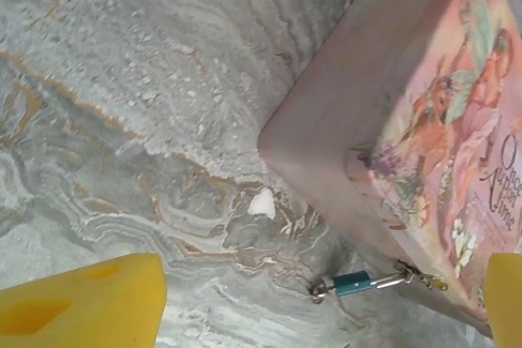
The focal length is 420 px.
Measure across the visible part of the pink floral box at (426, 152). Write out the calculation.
Actual size ≈ 18.4 cm
Edge pixels: (357, 239), (520, 37)
Size in pixels = √((520 − 357)² + (239 − 37)²) = 260 px
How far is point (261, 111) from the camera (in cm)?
25.3
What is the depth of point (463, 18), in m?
0.241
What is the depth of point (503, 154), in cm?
29.8
